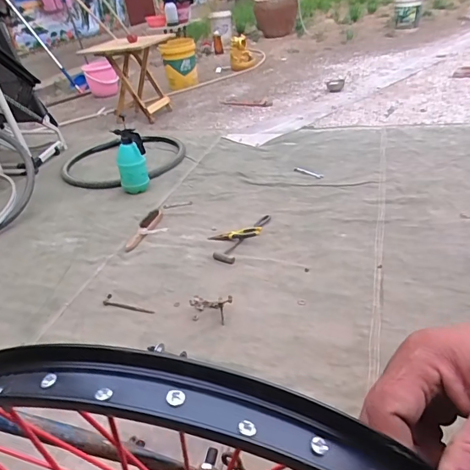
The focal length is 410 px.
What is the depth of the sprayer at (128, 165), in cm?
185.7
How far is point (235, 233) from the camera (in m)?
1.486
